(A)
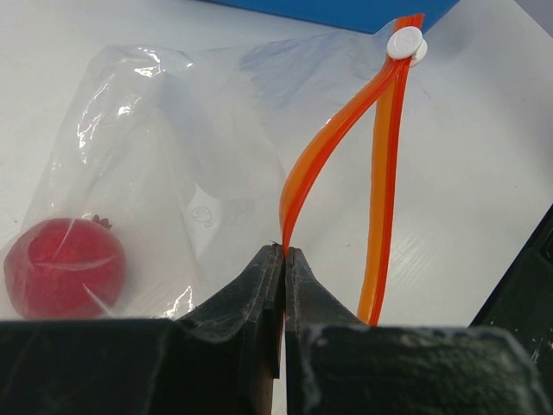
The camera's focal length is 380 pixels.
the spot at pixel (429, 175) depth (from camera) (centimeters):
42
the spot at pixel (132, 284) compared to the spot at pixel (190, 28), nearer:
spot at pixel (132, 284)
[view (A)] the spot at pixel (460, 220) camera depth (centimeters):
41
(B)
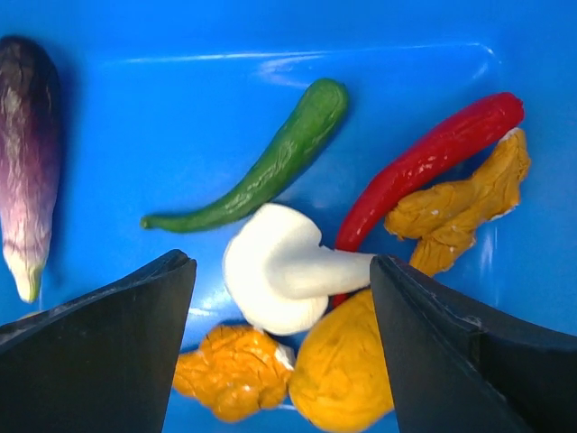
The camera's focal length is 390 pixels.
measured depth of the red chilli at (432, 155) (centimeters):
22
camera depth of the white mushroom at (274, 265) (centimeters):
24
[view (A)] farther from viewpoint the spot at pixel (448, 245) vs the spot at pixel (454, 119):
spot at pixel (454, 119)
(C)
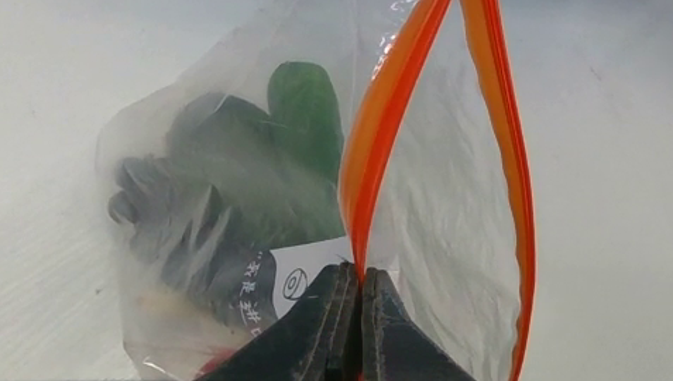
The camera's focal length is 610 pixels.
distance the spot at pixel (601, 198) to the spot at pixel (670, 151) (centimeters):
9
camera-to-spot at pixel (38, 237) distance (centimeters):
34
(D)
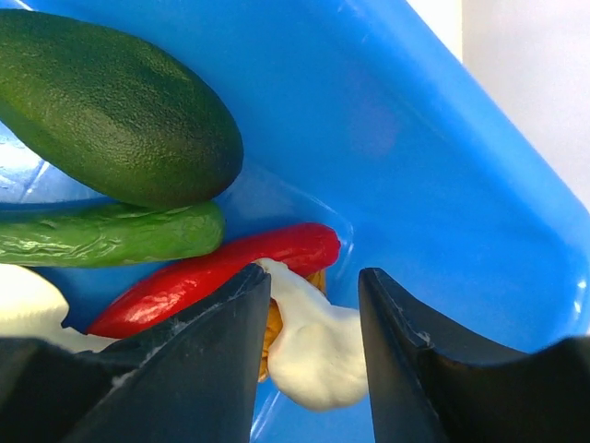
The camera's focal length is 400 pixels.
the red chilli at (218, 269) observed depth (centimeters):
19
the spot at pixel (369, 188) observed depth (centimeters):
19
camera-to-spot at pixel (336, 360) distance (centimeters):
20
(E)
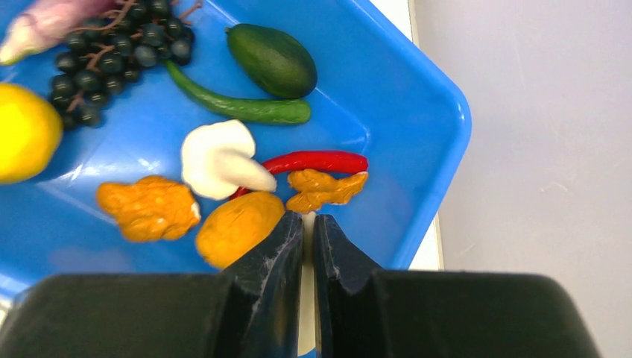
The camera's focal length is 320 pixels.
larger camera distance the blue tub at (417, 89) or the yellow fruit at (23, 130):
blue tub
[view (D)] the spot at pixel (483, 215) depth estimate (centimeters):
16
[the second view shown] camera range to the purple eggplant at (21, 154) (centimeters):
25
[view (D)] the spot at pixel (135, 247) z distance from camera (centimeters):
17
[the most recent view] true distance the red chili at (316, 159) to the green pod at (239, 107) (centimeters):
10
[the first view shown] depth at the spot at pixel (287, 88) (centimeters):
42
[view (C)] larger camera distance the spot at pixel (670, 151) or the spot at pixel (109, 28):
spot at pixel (670, 151)
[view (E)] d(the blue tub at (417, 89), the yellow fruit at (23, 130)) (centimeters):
32
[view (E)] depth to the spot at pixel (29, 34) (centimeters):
25
